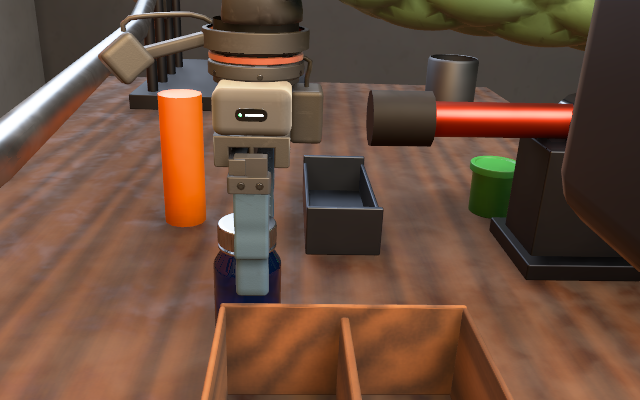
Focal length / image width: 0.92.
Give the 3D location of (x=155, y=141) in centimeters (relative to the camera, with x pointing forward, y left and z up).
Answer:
(99.5, 27.6, 9.8)

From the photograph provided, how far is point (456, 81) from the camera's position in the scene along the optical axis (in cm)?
127.0

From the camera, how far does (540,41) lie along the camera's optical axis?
1.070ft

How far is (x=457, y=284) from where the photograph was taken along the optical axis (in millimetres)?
584

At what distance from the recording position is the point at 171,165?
0.658 meters

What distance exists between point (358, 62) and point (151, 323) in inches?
97.40

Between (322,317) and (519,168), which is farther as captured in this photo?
(519,168)

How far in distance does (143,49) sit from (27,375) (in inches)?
10.05

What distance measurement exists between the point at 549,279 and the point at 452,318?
0.236 metres

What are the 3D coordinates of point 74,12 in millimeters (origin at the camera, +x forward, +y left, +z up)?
(2693, 1114, 851)

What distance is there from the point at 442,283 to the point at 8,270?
0.424 meters

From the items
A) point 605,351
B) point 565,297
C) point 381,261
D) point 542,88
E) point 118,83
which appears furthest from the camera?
point 542,88

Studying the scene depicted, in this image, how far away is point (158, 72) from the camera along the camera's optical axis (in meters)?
1.300

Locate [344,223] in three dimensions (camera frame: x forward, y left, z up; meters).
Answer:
(0.618, -0.026, -0.024)

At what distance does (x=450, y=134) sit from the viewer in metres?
0.585

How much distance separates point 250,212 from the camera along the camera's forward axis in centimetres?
36.0

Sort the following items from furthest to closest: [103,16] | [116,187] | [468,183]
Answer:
[103,16], [468,183], [116,187]

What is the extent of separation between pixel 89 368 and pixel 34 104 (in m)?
0.198

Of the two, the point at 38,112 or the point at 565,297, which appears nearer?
the point at 38,112

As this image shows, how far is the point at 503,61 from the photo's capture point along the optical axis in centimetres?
286.3

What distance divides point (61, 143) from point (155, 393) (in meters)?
0.662

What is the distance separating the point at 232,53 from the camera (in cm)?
36.4

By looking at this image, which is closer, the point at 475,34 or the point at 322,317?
the point at 475,34
